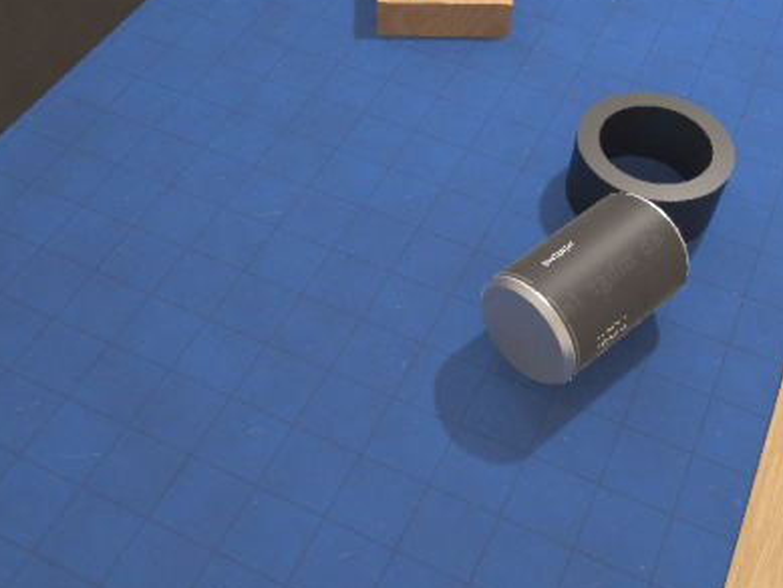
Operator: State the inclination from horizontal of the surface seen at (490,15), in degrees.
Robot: 89°.
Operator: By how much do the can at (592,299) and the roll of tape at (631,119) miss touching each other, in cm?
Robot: 1.4 cm.
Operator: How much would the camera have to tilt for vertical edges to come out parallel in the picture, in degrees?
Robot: 52°.
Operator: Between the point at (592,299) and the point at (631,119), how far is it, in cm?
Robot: 19.4 cm.
